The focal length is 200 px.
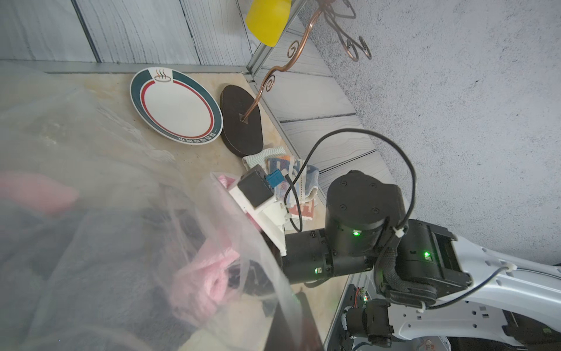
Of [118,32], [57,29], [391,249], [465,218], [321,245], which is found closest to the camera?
[391,249]

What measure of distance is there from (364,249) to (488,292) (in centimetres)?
13.8

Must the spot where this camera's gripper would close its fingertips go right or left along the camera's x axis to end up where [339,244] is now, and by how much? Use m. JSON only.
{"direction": "right", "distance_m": 0.054}

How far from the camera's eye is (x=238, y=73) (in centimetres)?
60.6

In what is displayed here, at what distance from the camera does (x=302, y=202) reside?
1.890 ft

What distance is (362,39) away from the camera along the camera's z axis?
1.743 feet

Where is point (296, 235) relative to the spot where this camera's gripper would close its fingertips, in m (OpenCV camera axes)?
(0.014, 0.011, 0.140)

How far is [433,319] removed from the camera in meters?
0.374

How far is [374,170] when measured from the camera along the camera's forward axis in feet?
2.132

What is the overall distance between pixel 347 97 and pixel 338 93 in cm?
3.0

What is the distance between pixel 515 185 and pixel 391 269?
0.556m

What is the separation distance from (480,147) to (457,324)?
0.401m

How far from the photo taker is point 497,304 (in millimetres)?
213

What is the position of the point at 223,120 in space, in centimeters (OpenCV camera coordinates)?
(-14.9, -13.9, 47.8)

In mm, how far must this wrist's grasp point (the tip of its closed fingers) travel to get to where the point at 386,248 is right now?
134

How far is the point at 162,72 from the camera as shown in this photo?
0.407m

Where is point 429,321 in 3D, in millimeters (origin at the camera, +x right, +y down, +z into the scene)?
(279, 253, 377)

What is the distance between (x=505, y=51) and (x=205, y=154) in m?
0.673

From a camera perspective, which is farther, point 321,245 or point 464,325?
point 464,325

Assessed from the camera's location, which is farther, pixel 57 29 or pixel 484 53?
pixel 484 53

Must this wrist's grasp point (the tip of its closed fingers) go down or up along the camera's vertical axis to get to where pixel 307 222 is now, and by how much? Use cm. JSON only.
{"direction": "down", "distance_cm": 6.5}

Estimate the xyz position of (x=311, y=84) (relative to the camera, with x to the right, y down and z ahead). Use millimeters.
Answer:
(86, -287, 619)

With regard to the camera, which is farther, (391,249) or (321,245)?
(321,245)

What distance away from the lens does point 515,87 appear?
425mm

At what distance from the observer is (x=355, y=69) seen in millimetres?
568

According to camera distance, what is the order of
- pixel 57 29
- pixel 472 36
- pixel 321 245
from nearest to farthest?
pixel 321 245, pixel 57 29, pixel 472 36

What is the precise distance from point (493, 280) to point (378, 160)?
471 millimetres
